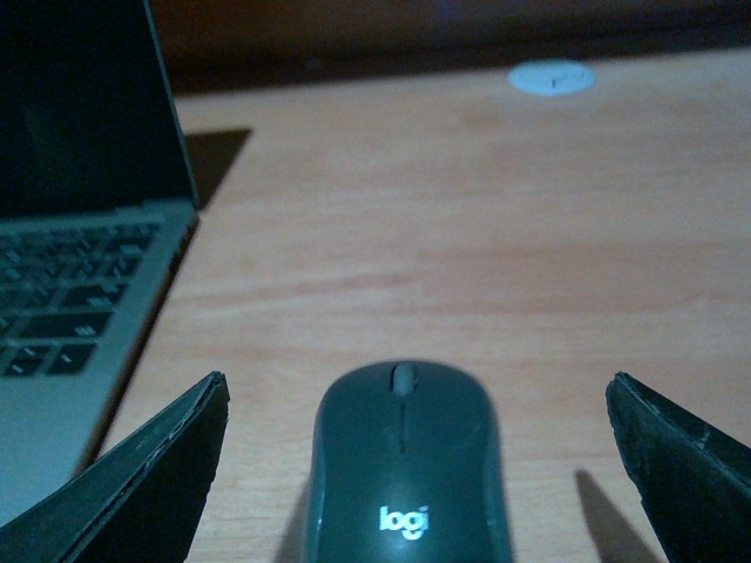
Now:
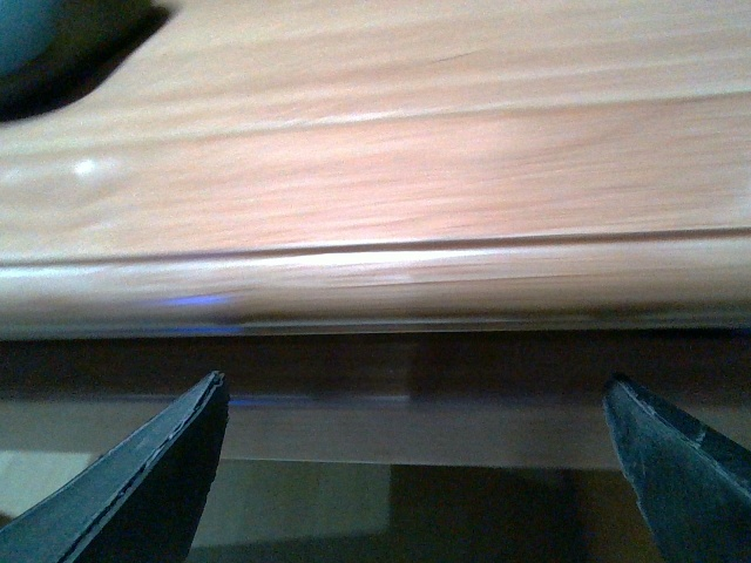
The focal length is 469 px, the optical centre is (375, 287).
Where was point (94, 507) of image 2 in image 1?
on the gripper
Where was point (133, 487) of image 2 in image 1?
on the gripper
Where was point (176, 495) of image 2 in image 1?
on the gripper
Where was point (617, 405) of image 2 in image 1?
on the gripper
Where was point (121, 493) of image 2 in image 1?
on the gripper
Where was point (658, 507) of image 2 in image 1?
on the gripper
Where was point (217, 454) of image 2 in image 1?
on the gripper
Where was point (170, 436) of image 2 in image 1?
on the gripper
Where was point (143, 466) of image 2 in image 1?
on the gripper
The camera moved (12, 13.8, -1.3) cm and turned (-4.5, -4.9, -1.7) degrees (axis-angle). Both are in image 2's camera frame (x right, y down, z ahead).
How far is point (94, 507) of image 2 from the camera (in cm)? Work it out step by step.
Match in image 1: it moves with the camera, so can't triangulate
Estimated depth ≈ 6.3 cm
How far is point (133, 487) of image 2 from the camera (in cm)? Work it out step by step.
Match in image 1: it moves with the camera, so can't triangulate
Estimated depth ≈ 6.7 cm
